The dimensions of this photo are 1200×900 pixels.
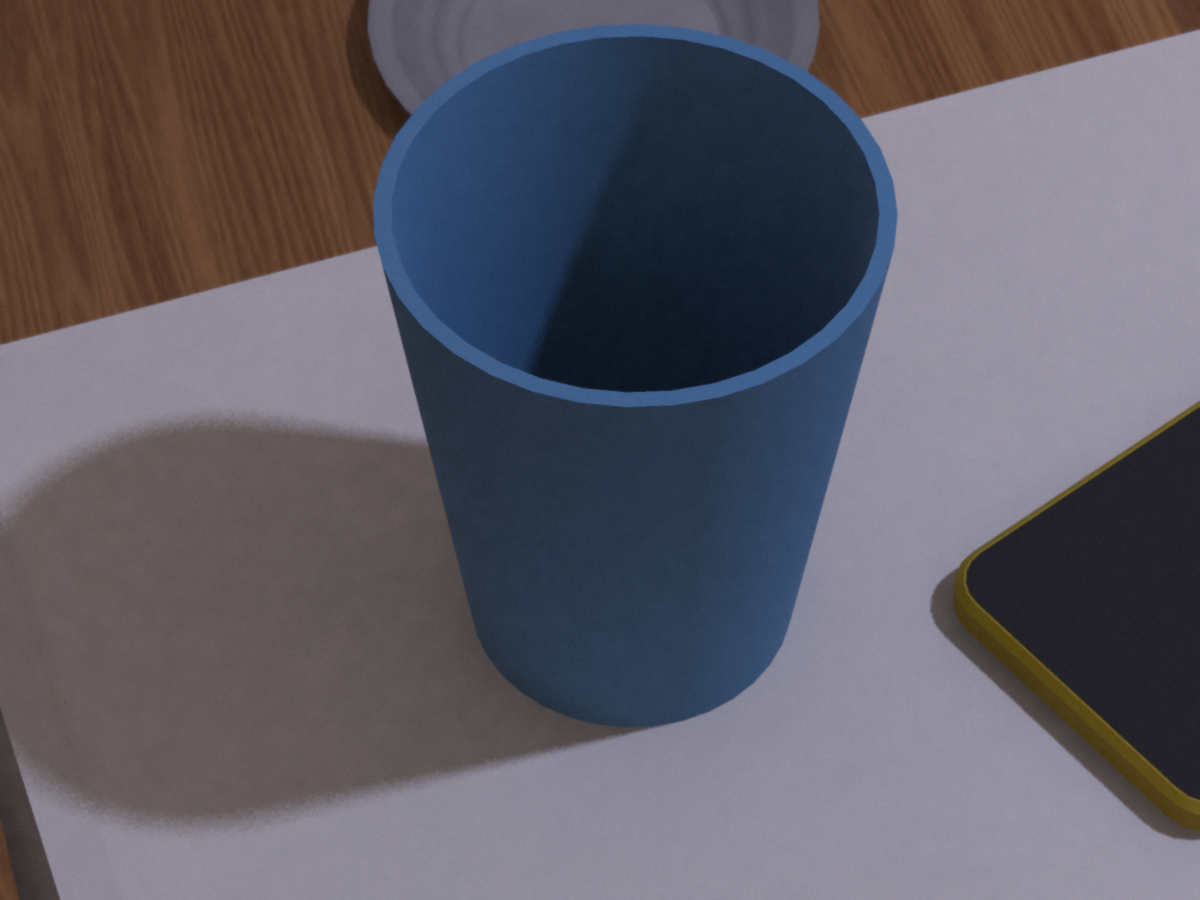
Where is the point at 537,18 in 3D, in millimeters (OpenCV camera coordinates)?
(-25, -176, 1463)

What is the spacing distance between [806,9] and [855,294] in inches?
34.69

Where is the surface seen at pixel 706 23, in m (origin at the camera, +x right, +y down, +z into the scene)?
(0.043, -0.174, 1.461)

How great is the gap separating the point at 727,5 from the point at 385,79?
148mm

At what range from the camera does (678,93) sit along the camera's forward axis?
2.046 ft

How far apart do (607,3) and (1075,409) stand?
792 millimetres

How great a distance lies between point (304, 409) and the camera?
0.701 meters

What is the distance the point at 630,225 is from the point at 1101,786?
0.432 feet

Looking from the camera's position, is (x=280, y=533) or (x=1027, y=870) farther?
(x=280, y=533)

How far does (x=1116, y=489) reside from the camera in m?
0.678

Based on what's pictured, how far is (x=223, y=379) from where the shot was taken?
0.706 m

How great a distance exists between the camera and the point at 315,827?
0.640 m

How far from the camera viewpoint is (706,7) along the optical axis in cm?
146.7

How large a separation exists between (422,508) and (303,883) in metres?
0.086

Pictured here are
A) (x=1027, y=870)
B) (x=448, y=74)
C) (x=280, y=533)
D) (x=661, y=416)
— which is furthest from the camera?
(x=448, y=74)

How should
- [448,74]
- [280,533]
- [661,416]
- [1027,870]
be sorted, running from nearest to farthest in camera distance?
[661,416] < [1027,870] < [280,533] < [448,74]

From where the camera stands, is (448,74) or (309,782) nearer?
(309,782)

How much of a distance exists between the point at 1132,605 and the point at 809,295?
0.088 meters

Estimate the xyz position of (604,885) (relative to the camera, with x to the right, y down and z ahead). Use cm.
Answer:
(0.1, 7.7, 63.2)

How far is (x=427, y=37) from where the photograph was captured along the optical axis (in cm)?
144.6

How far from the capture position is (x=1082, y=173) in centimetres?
74.2

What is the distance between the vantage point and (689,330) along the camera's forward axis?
2.165 ft
